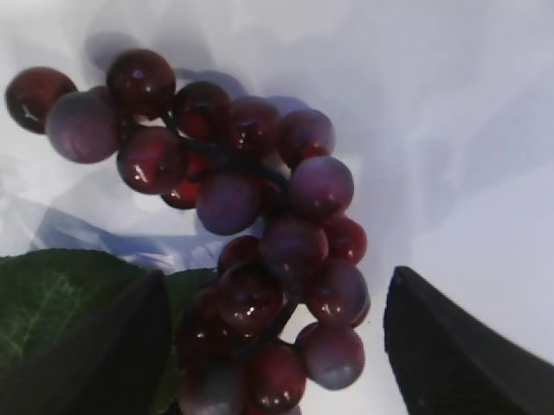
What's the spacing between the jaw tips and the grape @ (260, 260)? approx. 9 mm
